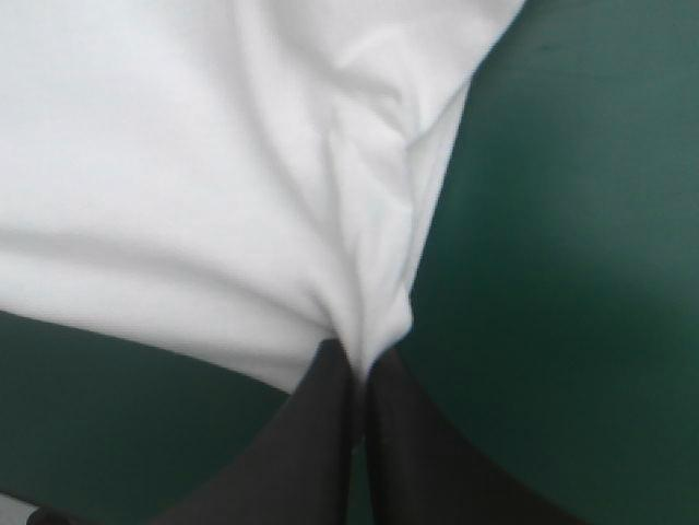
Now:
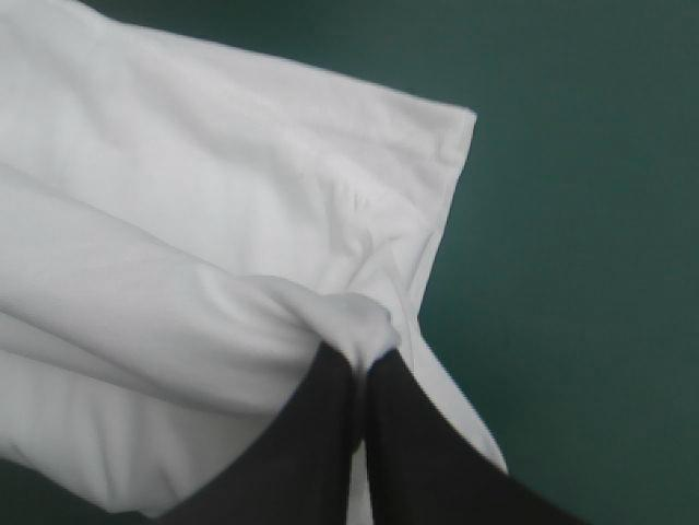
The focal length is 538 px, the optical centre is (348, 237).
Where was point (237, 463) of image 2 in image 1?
on the gripper
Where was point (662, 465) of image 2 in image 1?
out of view
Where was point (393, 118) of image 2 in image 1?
out of view
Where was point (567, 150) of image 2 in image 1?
out of view
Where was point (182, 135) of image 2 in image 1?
out of view
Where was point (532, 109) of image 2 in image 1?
out of view
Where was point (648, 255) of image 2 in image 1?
out of view
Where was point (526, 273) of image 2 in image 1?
out of view
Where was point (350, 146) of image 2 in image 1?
out of view
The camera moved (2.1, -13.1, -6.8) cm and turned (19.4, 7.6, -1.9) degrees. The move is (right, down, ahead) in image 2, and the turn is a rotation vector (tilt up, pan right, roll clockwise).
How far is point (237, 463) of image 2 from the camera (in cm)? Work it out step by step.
Match in image 1: it moves with the camera, so can't triangulate
Estimated depth ≈ 7.4 cm
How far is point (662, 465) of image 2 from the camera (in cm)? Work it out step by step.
Match in image 1: out of view, so can't triangulate
Estimated depth ≈ 19.6 cm
